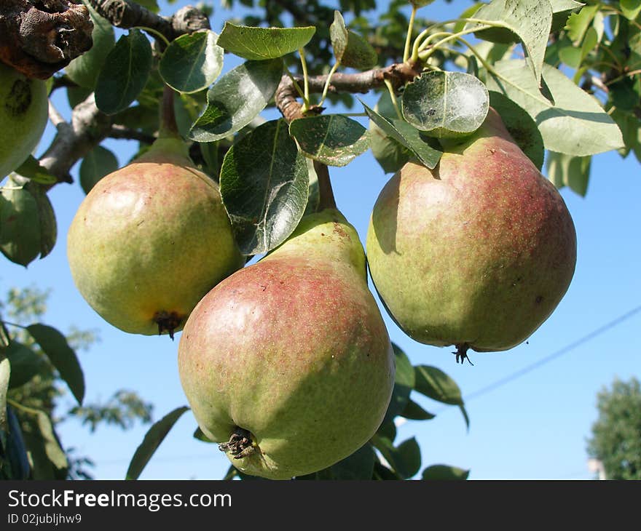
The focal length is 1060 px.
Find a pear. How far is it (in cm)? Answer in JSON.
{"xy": [290, 355], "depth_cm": 31.9}
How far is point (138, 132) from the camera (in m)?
0.538
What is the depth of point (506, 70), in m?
0.427
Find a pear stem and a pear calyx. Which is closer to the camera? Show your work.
Pear stem: pixel (167, 116), depth: about 44.7 cm
Pear calyx: pixel (240, 444), depth: about 33.6 cm
Compare the depths: 33.6 < 44.7
Answer: pear calyx
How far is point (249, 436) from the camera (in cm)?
33.7
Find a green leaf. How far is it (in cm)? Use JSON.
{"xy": [264, 187], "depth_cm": 37.4}
